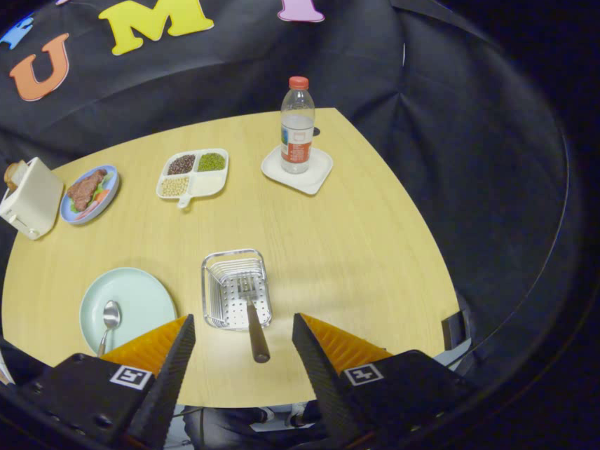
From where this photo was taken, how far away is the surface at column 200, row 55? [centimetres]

44.8

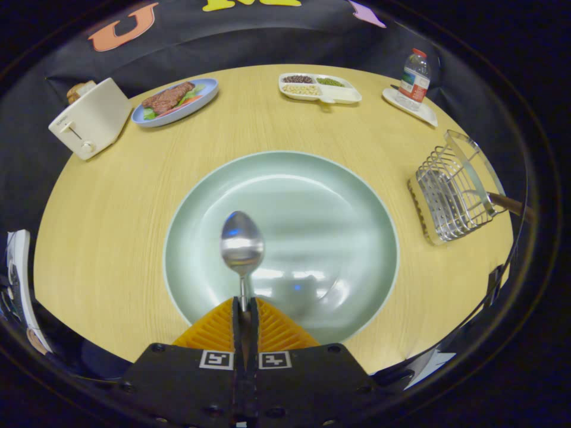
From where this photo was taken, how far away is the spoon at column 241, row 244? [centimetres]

15.2

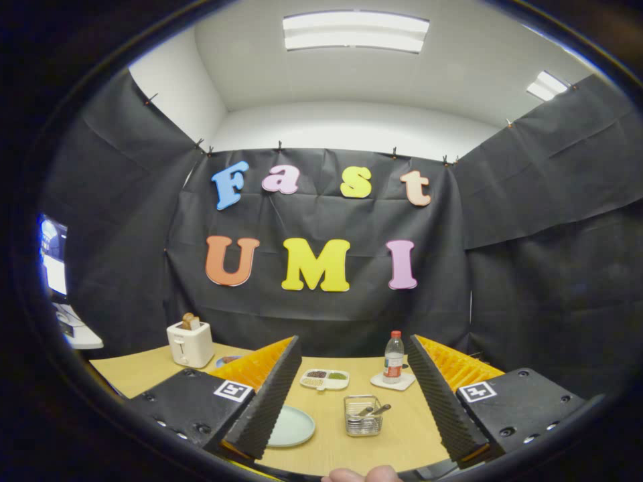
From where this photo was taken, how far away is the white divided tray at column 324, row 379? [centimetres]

58.3

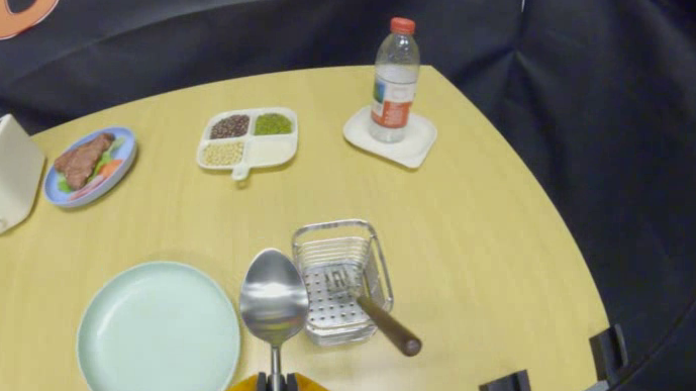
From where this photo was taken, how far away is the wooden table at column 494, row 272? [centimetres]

35.5

